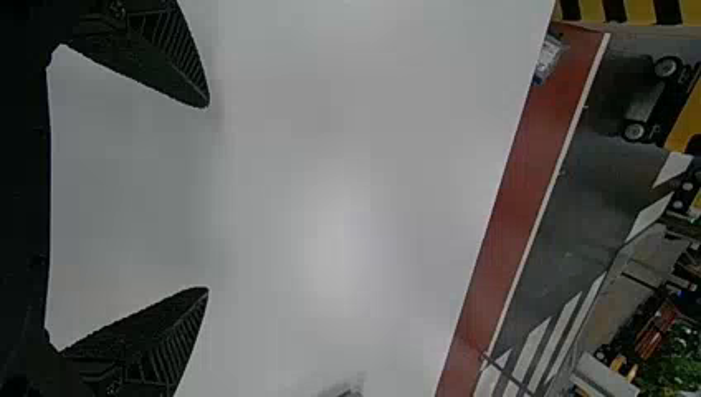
Question: Estimate how far from the lens pixel (463,162) is.
Answer: 1.3 feet from the camera.

Question: Estimate the camera's range to pixel (202,353).
Answer: I'd estimate 0.9 feet.

Question: Find the distance between pixel (364,37) and the camera.
Answer: About 0.8 feet from the camera.

